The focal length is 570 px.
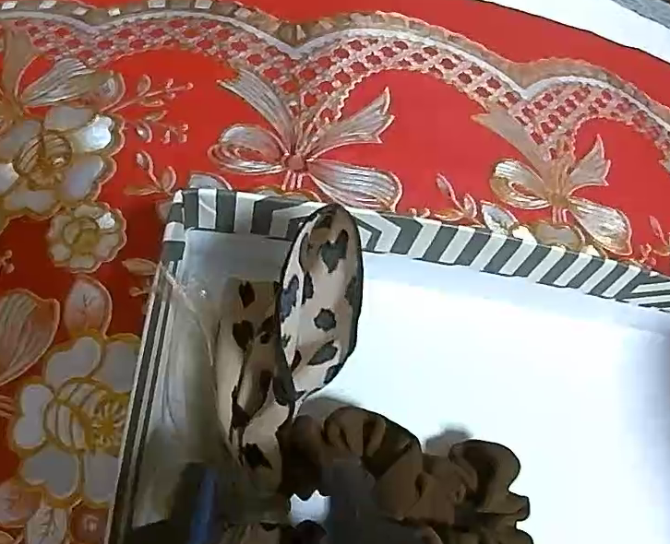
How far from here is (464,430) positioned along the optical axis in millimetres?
167

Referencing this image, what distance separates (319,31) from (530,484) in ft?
0.67

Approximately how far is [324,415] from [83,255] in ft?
0.30

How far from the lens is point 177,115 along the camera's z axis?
8.04 inches

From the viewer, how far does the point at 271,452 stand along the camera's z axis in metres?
0.13

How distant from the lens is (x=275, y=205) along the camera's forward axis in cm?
15.0

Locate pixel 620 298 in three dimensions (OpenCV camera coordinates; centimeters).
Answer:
(10.0, 0.7, 18.1)

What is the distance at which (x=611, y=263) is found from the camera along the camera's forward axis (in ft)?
0.55

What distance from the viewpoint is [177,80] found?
21.3cm

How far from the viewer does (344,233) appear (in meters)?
0.13

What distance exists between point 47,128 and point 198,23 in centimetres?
8.5

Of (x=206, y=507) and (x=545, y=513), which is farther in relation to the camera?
(x=545, y=513)

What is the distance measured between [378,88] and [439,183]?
0.168 ft

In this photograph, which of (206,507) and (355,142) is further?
(355,142)

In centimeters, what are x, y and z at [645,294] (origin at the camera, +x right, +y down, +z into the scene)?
(11.0, 0.5, 17.8)

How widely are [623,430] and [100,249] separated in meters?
0.19

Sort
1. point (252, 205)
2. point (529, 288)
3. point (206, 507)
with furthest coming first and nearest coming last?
point (529, 288) > point (252, 205) > point (206, 507)

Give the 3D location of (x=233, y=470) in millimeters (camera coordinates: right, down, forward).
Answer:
(-25, 48, 131)

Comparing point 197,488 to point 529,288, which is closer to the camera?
point 197,488

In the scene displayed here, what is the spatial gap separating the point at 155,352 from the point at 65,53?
156mm

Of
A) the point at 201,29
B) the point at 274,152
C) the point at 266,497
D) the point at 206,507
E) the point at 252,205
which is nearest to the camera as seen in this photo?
the point at 206,507

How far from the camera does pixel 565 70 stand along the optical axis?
27.0cm

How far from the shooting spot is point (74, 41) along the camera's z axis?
0.21 m
